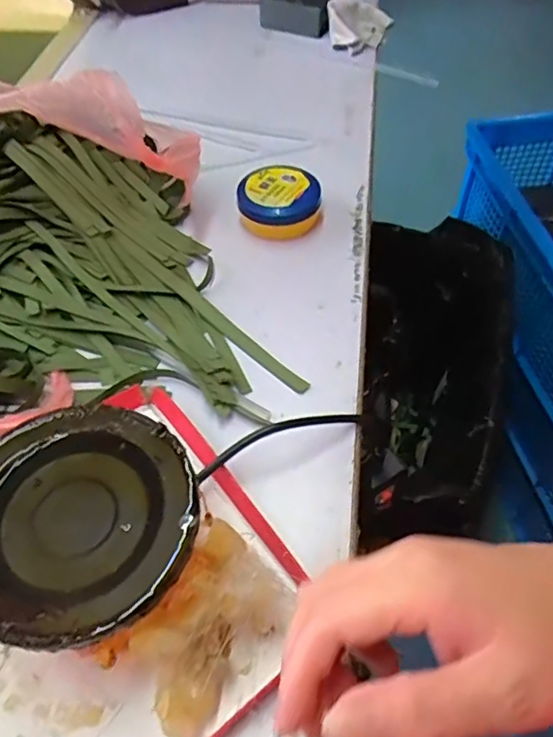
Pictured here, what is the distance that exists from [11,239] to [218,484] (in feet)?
0.883

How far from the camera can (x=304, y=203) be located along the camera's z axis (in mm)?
496

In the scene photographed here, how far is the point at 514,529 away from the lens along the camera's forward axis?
1.097 metres

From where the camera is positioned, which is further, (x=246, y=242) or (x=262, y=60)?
(x=262, y=60)

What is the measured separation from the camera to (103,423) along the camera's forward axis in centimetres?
30.1

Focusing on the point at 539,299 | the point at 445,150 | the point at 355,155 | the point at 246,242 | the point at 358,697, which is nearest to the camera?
the point at 358,697

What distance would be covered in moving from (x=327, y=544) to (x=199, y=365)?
15.4cm

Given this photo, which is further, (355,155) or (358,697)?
(355,155)

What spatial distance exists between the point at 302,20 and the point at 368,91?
0.165 metres

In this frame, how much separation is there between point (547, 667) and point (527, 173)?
1151 mm

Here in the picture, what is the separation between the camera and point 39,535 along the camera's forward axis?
0.272 metres

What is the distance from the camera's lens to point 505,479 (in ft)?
3.743

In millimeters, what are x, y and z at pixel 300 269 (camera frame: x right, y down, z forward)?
(20, -82, 479)

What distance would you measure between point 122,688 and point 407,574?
175mm

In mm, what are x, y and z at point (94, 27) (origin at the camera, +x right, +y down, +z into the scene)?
(-256, -480, 813)

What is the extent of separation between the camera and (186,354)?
1.393 feet

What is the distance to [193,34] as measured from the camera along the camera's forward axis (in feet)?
2.606

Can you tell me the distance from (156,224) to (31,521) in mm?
314

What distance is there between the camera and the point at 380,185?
4.478 ft

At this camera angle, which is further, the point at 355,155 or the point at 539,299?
the point at 539,299

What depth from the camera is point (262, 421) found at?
1.292ft

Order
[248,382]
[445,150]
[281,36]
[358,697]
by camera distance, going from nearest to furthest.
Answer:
[358,697], [248,382], [281,36], [445,150]

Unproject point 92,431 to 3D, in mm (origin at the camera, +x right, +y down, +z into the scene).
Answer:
(-95, 33, 300)
